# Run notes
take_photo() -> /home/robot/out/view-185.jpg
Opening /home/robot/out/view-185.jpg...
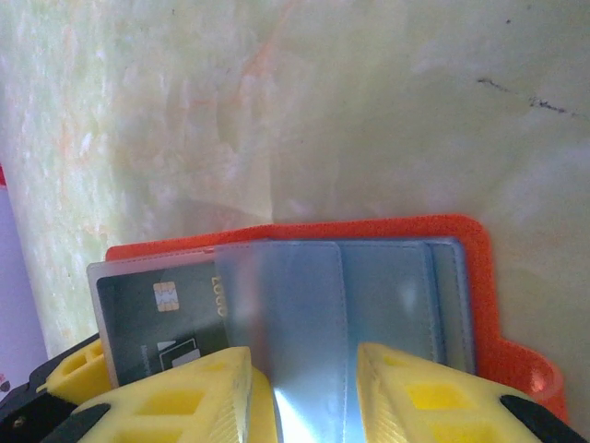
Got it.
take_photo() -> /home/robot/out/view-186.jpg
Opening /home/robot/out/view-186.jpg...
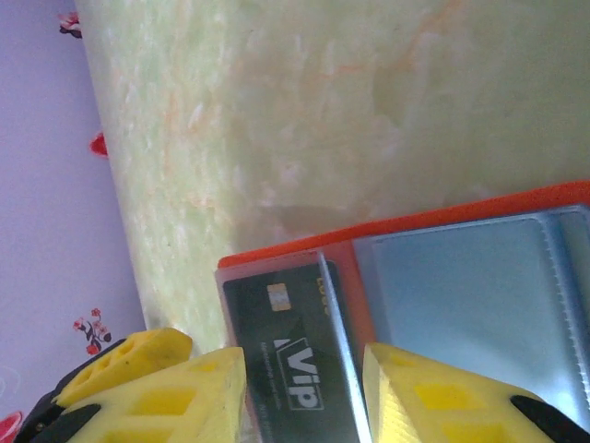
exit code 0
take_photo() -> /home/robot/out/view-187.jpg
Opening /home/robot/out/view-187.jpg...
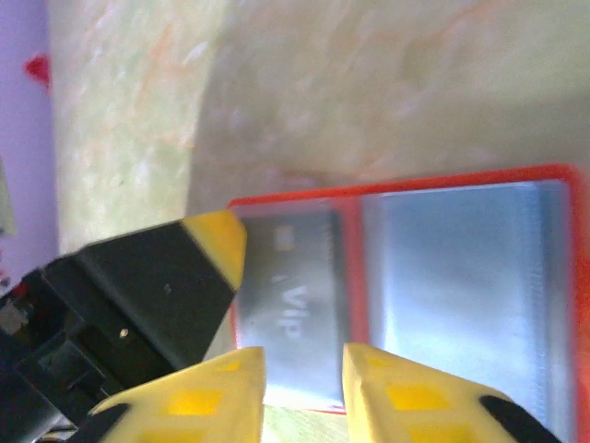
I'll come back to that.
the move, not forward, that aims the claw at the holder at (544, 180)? right: 0.078 metres / up: 0.036 metres
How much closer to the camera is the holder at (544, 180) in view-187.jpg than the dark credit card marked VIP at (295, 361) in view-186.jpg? 0.028 metres
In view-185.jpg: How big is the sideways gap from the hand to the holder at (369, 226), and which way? right: 0.018 metres
